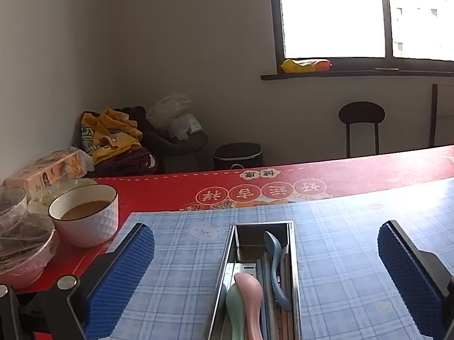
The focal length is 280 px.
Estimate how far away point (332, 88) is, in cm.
140.6
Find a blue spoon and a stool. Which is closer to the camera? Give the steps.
Blue spoon: pixel (272, 244), depth ≈ 37.5 cm
Stool: pixel (232, 156), depth ≈ 125.7 cm
Depths: 37.5 < 125.7
Answer: blue spoon
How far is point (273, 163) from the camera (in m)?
1.477
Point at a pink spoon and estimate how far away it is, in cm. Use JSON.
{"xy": [252, 293], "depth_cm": 28.9}
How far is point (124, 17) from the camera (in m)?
1.227
